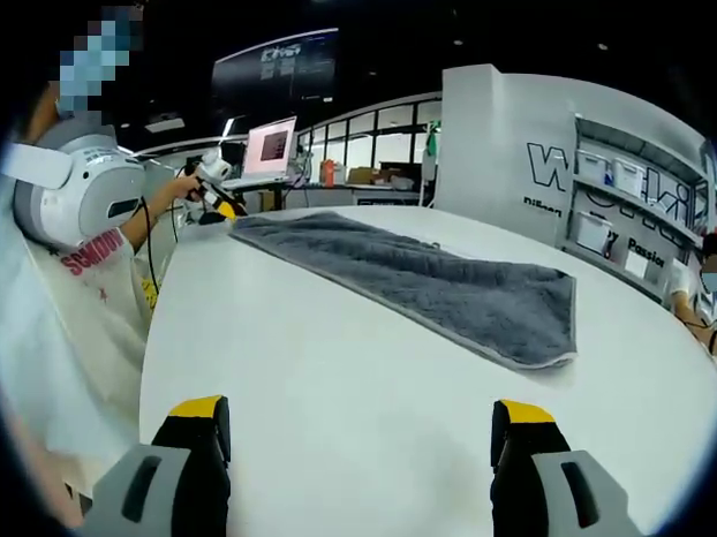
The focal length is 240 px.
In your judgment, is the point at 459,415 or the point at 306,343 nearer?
the point at 459,415

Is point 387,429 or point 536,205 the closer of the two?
point 387,429

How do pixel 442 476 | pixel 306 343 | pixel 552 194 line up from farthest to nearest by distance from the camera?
pixel 552 194, pixel 306 343, pixel 442 476

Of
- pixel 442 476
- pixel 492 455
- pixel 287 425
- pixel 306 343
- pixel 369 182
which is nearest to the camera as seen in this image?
pixel 492 455

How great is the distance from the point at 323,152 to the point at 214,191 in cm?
598.6

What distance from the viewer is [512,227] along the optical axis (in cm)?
230.4

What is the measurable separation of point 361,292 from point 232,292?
0.547ft

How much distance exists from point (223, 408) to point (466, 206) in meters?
3.033

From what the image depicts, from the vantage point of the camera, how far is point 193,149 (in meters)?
4.861

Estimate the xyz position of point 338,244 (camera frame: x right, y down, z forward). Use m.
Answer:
(-0.034, -0.040, 0.406)

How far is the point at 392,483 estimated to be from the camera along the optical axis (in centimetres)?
9.2

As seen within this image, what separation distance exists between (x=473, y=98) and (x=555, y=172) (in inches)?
51.03

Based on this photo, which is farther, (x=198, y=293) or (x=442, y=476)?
(x=198, y=293)

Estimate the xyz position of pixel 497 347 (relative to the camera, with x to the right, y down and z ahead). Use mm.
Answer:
(132, 73, 194)

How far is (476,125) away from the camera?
2280 millimetres

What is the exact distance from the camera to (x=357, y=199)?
8.037 feet

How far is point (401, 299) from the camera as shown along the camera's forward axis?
27.2 cm

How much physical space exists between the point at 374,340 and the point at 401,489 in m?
0.137

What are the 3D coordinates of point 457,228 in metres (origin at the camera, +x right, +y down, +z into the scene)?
(0.343, -0.143, 0.793)

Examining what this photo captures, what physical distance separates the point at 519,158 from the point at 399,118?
253.0 centimetres

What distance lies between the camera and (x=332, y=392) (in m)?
0.156

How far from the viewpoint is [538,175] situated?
1.976 metres

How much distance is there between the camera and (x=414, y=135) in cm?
369.0
